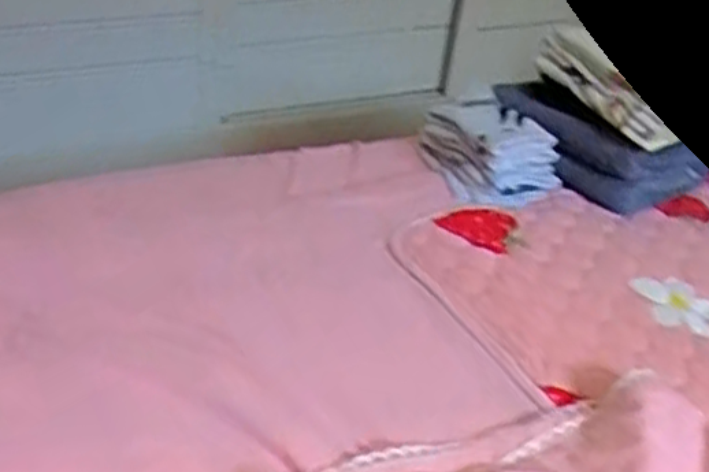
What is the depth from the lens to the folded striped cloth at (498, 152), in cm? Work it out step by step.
Edges: (419, 152), (557, 152)
Actual span parallel to the image plane ≈ 17.3 cm
Span in pixels = 557 - 419 = 138 px
Focal length ≈ 830 px
Distance = focal length * actual span / span in pixels = 830 * 17.3 / 138 = 104.1 cm
